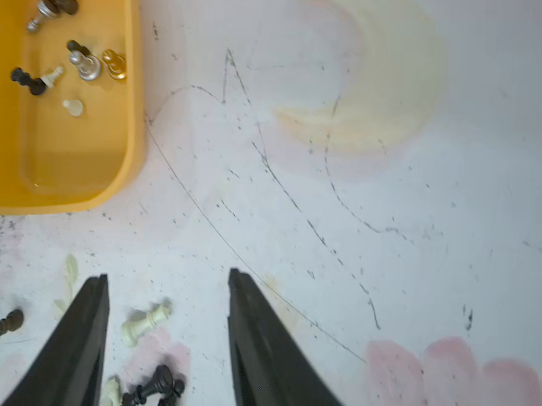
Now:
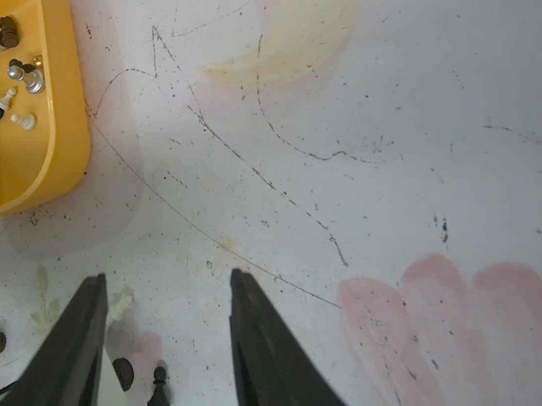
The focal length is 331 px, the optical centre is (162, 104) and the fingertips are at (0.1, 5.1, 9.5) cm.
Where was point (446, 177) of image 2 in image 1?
[481, 276]
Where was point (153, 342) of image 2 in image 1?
[182, 354]
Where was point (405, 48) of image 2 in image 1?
[470, 153]
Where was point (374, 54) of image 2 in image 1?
[441, 148]
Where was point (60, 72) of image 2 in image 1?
[138, 79]
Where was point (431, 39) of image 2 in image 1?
[495, 152]
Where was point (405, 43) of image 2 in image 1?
[471, 148]
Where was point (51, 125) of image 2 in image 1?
[133, 141]
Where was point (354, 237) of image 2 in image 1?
[390, 306]
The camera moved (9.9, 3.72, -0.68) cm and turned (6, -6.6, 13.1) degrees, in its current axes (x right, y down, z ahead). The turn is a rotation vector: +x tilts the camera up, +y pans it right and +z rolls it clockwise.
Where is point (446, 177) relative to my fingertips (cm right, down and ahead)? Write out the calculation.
Match in image 1: (481, 276)
Lens distortion: small
With the camera's turn undone = (481, 276) rotated by (-6, 6.6, -13.1) degrees = (630, 252)
Shift in x = 630 − 446 = 184 px
Pixels from centre = 630 − 162 = 468 px
Depth = (focal length × move right − pixels from centre × move ahead) / shift = (331 × 9.9 − 468 × (-0.68)) / 184 = (3276.9 − (-318.24)) / 184 = 3595.14 / 184 = 19.5 cm
Right of the camera ≈ 16.8 cm
Down from the camera ≈ 4.1 cm
Offset = (right, down, depth) − fingertips = (16.8, 4.1, 19.5) − (0.1, 5.1, 9.5) = (16.7, -1.0, 10.0) cm
Between the fingers? no
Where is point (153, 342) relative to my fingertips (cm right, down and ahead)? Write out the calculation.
Match in image 1: (182, 354)
Lens distortion: small
With the camera's turn undone = (182, 354) rotated by (-6, 6.6, -13.1) degrees = (292, 403)
Shift in x = 292 − 153 = 139 px
Pixels from centre = 292 − 162 = 130 px
Depth = (focal length × move right − pixels from centre × move ahead) / shift = (331 × 9.9 − 130 × (-0.68)) / 139 = (3276.9 − (-88.4)) / 139 = 3365.3 / 139 = 24.2 cm
Right of the camera ≈ -0.7 cm
Down from the camera ≈ 16.3 cm
Offset = (right, down, depth) − fingertips = (-0.7, 16.3, 24.2) − (0.1, 5.1, 9.5) = (-0.8, 11.2, 14.7) cm
Between the fingers? no
